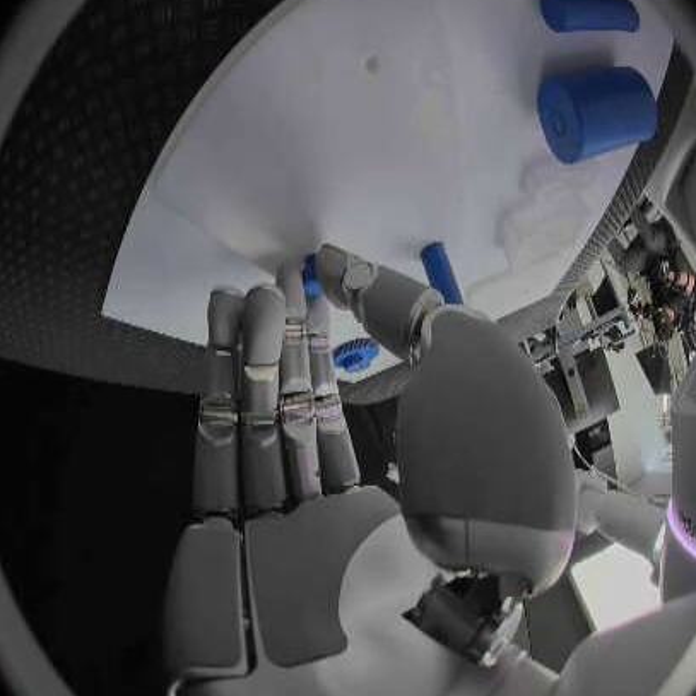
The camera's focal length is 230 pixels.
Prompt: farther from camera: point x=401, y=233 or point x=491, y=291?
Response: point x=491, y=291

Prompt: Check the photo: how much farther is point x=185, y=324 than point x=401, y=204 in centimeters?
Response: 4.7 cm

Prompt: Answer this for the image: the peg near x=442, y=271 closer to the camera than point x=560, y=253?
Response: yep

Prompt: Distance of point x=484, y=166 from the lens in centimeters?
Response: 9.2 cm

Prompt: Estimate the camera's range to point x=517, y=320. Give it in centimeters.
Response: 36.9 cm

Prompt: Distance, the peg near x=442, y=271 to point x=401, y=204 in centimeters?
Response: 3.8 cm

